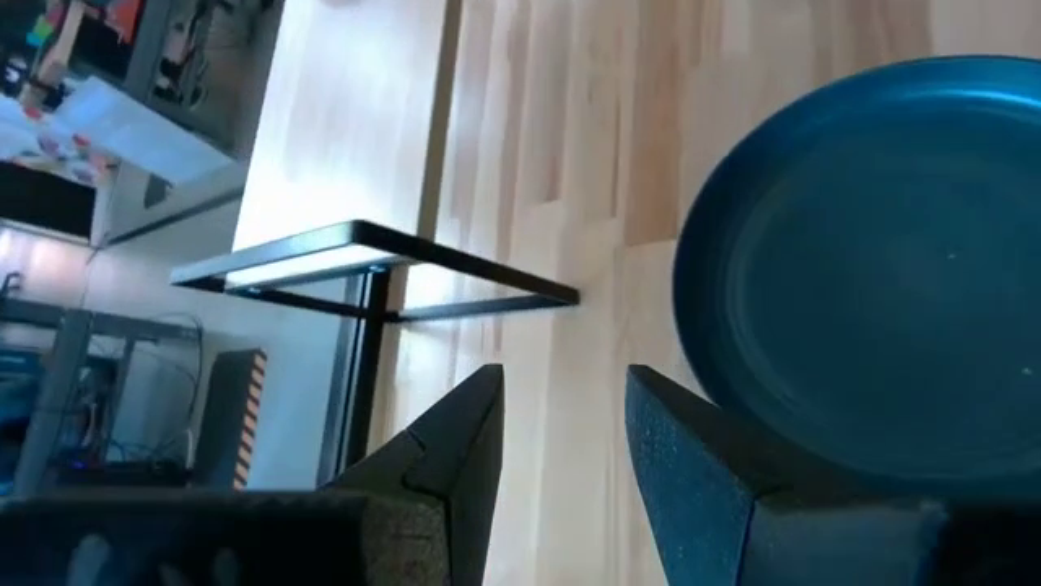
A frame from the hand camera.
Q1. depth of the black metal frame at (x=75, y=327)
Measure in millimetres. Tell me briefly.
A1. That's 2400mm.

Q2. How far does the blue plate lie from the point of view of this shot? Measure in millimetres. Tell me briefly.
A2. Roughly 256mm from the viewpoint.

